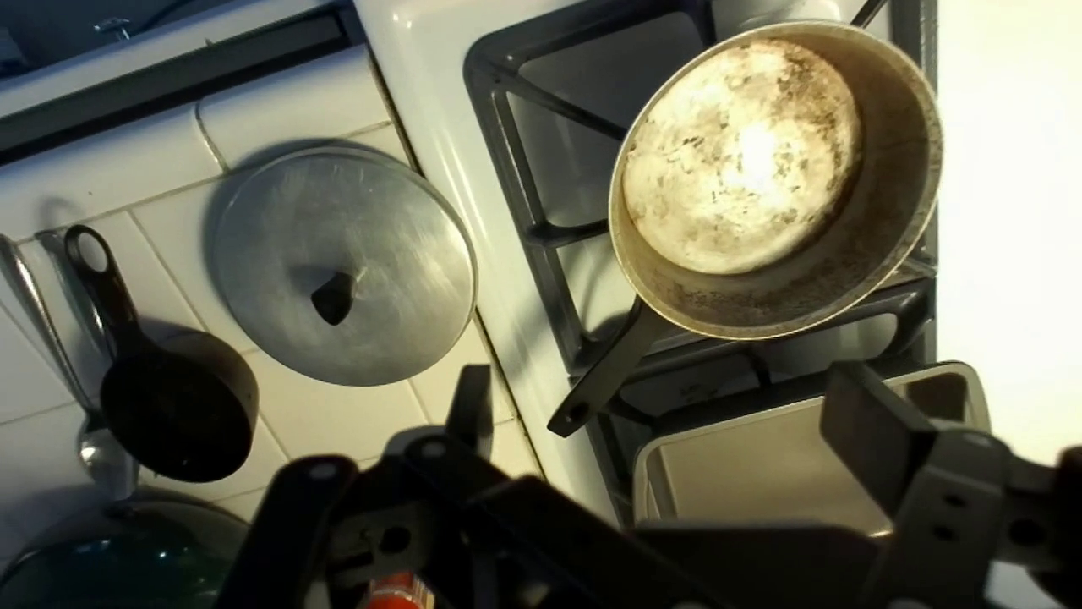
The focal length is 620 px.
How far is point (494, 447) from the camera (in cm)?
47.3
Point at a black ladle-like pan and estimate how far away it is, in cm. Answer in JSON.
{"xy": [177, 414], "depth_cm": 40.6}
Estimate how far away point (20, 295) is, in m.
0.394
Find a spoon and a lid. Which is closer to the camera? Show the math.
Spoon: pixel (51, 329), depth ≈ 40.3 cm
Lid: pixel (371, 228), depth ≈ 36.0 cm
Compare the depths: 36.0 < 40.3
Closer: lid
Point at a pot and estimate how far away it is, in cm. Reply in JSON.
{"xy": [752, 160], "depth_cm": 35.0}
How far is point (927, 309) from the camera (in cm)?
42.0
